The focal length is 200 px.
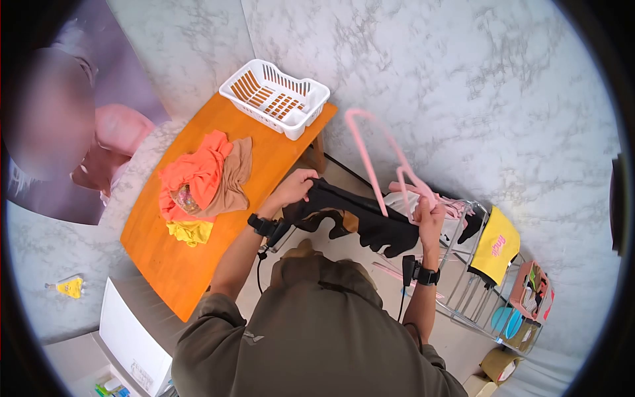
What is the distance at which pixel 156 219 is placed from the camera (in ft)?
2.266

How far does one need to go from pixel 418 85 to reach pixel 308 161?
37.61 inches

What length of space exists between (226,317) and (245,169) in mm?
606

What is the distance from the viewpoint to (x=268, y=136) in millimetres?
800

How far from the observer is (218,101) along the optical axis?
2.648 ft

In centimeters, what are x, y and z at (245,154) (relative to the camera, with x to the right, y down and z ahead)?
(-28.5, -20.3, 76.6)

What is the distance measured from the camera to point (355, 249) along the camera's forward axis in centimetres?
139.5

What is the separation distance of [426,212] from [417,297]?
19.4 centimetres

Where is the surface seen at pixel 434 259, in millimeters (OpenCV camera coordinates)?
(242, 113, 361)

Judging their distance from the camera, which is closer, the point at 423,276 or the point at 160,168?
the point at 423,276

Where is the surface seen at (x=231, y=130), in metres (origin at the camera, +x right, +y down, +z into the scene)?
(-0.374, -0.327, 0.794)

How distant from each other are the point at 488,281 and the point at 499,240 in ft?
0.613

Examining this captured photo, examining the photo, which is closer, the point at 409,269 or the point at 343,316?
the point at 343,316

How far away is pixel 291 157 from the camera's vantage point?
0.804 m

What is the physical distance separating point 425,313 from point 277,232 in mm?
379

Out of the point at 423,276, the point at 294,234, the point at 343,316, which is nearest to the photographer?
the point at 343,316

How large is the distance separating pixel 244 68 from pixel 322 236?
1.154 meters

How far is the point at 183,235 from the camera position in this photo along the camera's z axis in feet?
2.147

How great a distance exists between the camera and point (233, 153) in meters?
0.753

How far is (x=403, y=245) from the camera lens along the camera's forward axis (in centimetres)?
52.2

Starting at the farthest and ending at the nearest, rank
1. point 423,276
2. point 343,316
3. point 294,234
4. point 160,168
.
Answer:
point 294,234, point 160,168, point 423,276, point 343,316

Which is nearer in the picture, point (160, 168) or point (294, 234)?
point (160, 168)

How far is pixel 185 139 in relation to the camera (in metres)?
0.766
